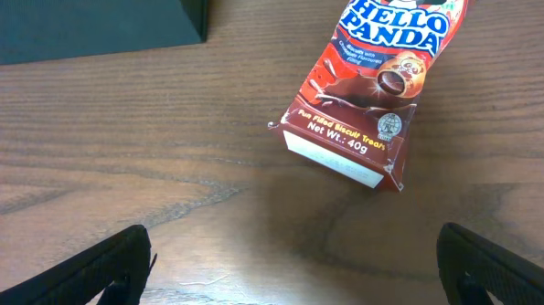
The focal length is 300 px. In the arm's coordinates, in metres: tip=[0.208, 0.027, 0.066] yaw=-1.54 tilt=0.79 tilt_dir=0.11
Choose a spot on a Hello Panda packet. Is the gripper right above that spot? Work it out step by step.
Hello Panda packet: pixel (342, 126)
Going straight down, the gripper lands at: (300, 249)
Offset right in the picture ≈ 0.023 m
Offset up in the picture ≈ 0.054 m
Picture right, in the arm's axes = (cos(yaw), sin(yaw)) = (cos(-1.54), sin(-1.54)) = (0.031, -1.000)
Picture up, in the arm's axes = (-sin(yaw), cos(yaw)) = (1.000, 0.031)
Move = offset right · picture right + offset up · picture up = 0.023 · (0.031, -1.000) + 0.054 · (1.000, 0.031) = (0.055, -0.021) m
Goal = tip + move = (0.208, 0.027) + (0.055, -0.021) = (0.263, 0.006) m
Length of the move = √(0.055² + (-0.021)²) = 0.059 m
Lined up (within 0.02 m)? 0.059 ≥ 0.02, so no
